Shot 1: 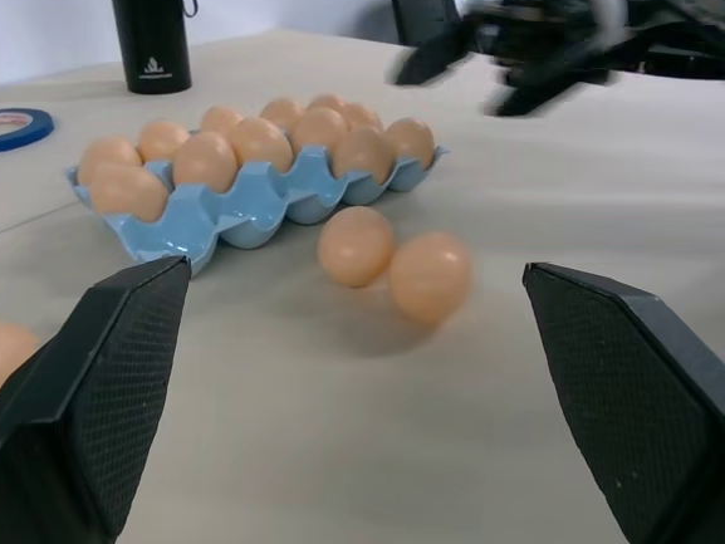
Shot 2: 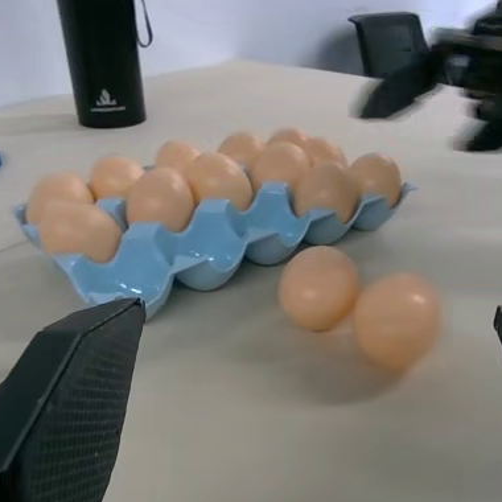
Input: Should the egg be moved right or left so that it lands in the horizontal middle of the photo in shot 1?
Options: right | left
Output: right
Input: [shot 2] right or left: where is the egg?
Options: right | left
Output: left
